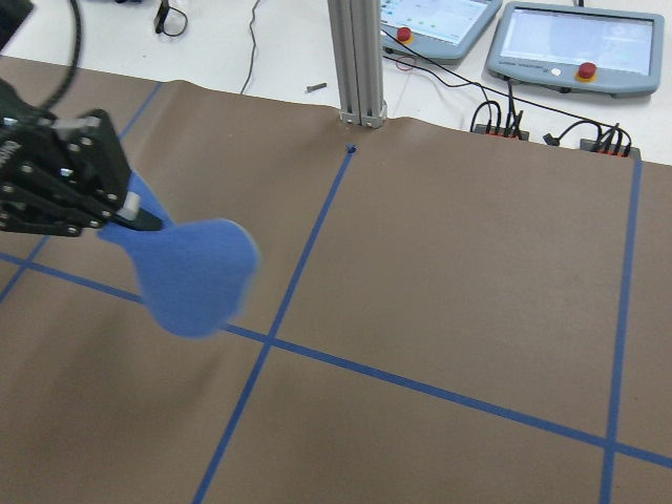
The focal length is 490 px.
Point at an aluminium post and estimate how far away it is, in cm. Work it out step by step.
Location: (357, 58)
Edges: (335, 65), (382, 62)
Apparent size = sqrt((382 - 335)^2 + (65 - 62)^2) = 47 px
True size ≈ 6.7 cm
Distance = focal length * true size / apparent size = 490 * 6.7 / 47 = 69.9 cm
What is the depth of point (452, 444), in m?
0.521
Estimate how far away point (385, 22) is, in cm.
103.3
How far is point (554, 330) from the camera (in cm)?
57.2
